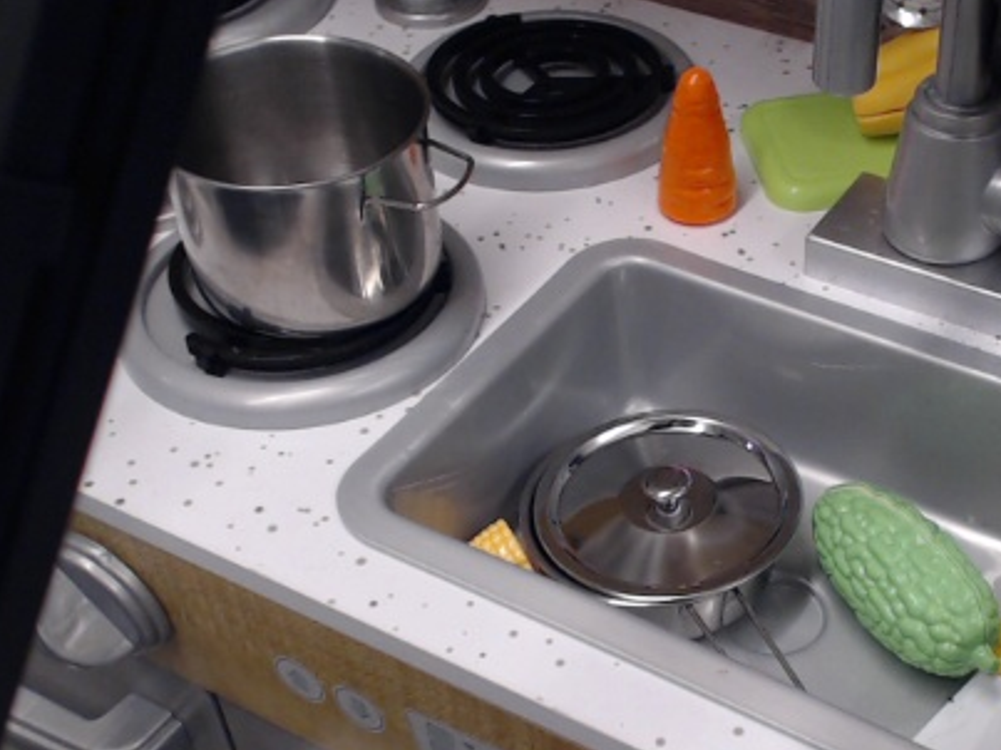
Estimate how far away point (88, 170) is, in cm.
16.2
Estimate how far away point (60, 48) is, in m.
0.15
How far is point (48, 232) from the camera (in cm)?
16.3
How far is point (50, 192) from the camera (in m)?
0.16
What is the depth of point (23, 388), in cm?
17.0
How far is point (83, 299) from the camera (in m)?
0.17
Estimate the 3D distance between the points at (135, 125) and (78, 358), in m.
0.03
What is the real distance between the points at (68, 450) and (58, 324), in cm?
1.7
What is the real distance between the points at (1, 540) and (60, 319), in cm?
2.9
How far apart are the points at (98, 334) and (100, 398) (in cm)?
0.9
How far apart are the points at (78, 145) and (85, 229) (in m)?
0.01
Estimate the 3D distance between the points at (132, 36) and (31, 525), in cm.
5.9
